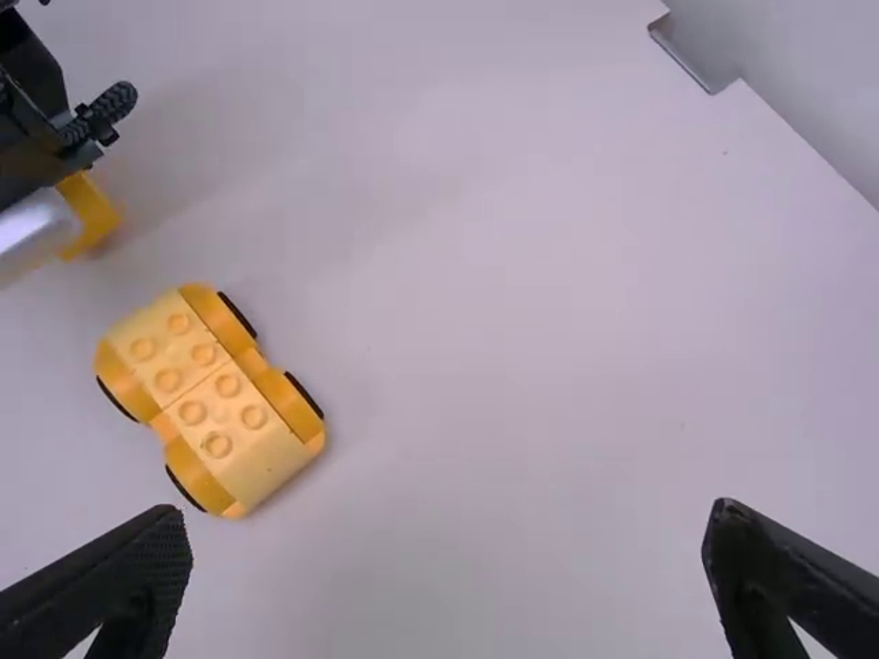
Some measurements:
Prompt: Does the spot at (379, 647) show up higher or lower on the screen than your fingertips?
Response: The spot at (379, 647) is lower in the image.

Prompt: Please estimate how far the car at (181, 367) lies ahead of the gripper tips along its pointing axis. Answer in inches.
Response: Only counting the approach direction, the car at (181, 367) is forward of the fingertip plane by 4.3 inches.

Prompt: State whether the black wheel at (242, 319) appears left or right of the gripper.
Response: Compared with the jaws, the black wheel at (242, 319) is off to the left.

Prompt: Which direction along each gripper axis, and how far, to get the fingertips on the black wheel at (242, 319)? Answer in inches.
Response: Using the gripper's own axes, the move from the fingertips to the black wheel at (242, 319) is 3.6 inches left, 1.1 inches down and 6.0 inches forward.

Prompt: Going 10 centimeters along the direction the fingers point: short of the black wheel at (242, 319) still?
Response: yes

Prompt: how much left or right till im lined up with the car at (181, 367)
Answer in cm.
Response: The lateral move that lines the hand up with the car at (181, 367) is 10.0 centimeters left.

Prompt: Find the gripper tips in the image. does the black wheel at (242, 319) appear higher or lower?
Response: In the image, the black wheel at (242, 319) appears higher than the gripper tips.

